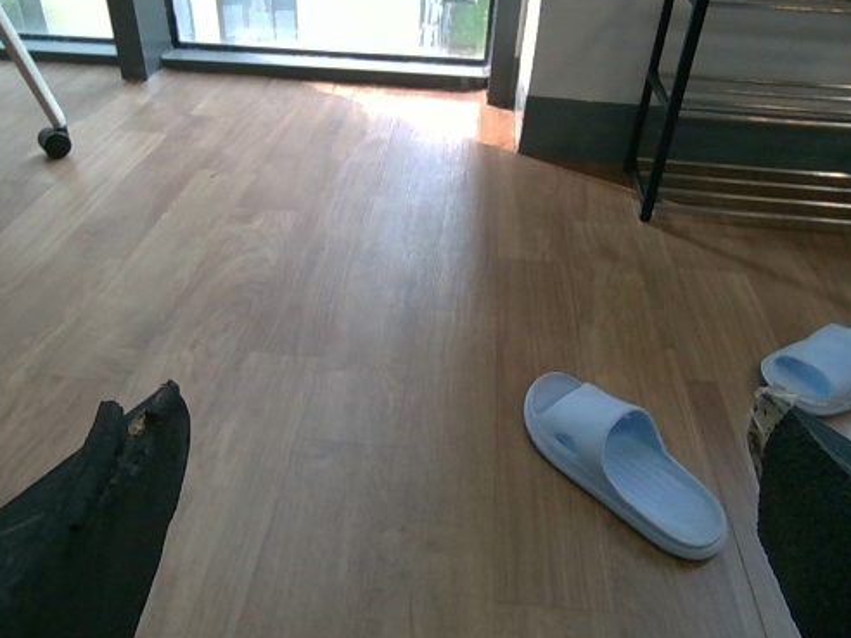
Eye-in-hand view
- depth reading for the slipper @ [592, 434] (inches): 27.0
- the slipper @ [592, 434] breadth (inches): 3.7
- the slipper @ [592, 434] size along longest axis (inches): 9.4
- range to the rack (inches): 48.3
